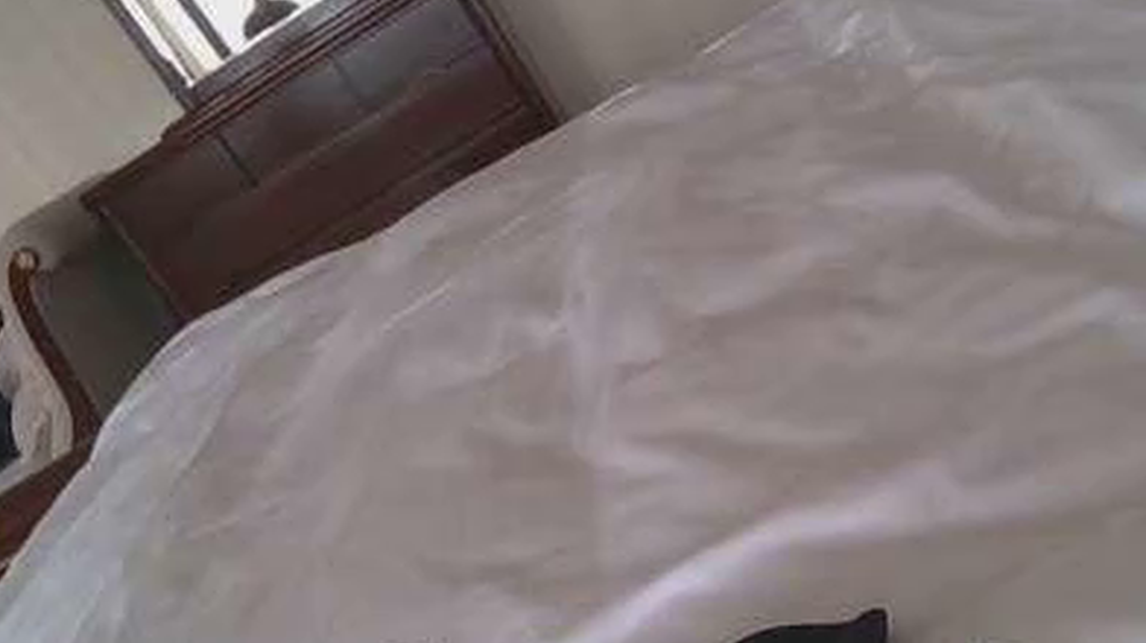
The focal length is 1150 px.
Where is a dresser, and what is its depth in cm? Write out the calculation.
Position in the image: (399, 94)
Opposite edges: (129, 249), (502, 30)
Apparent size = √((502 − 129)² + (249 − 30)²) = 433 px
Actual size ≈ 113.4 cm
Depth = focal length × actual size / apparent size = 1150 × 113.4 / 433 = 301.2 cm
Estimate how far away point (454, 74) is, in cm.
290.4
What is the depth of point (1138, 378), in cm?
43.1
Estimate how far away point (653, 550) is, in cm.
51.1
